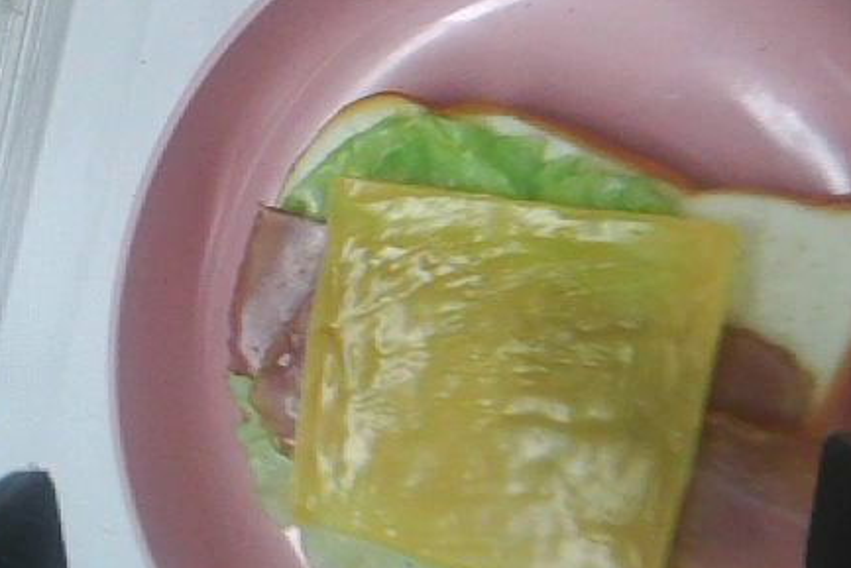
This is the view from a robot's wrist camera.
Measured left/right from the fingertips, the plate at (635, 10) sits 2.0 inches to the right.
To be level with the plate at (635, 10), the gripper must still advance 4.7 inches.
